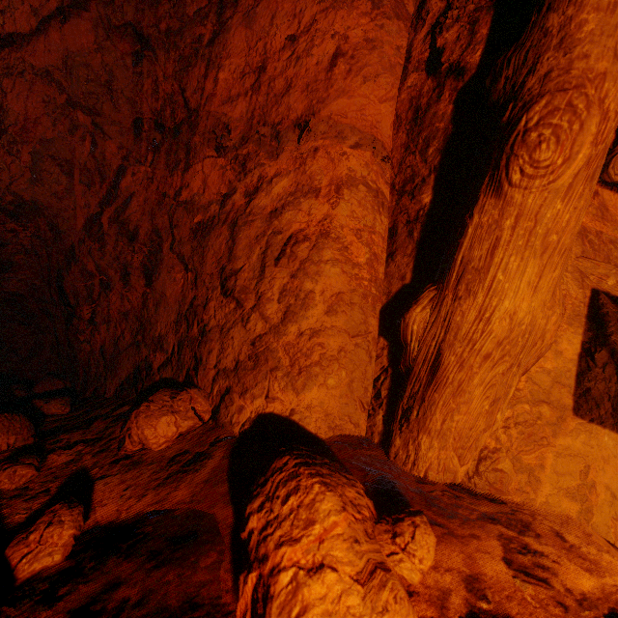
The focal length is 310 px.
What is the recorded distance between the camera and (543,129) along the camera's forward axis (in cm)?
76

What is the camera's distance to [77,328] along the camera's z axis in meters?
2.22

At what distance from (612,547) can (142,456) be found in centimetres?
155

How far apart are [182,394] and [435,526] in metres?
1.02

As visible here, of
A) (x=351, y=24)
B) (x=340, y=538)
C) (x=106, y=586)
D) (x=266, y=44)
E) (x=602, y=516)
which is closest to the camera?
(x=340, y=538)

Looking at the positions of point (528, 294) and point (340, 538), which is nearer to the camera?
point (340, 538)

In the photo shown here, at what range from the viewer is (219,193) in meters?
1.68

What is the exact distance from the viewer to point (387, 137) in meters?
1.44

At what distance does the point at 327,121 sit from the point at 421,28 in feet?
1.86

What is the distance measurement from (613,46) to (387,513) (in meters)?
1.29

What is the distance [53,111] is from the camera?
83.5 inches

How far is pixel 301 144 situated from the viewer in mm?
1471

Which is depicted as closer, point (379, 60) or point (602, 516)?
point (602, 516)

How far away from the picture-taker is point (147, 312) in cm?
191

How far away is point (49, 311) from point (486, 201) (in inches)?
120

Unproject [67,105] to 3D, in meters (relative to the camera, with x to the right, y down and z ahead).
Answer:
(-1.63, -1.37, 2.08)

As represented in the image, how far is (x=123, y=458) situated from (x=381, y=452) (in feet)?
3.39

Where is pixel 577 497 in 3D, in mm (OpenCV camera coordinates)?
(784, 550, 900)

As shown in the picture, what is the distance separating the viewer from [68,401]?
6.27ft

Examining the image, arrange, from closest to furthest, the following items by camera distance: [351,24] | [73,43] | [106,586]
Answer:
[106,586], [351,24], [73,43]

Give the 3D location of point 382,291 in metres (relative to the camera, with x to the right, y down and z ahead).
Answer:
(0.32, -0.08, 1.34)

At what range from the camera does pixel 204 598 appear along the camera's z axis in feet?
2.17
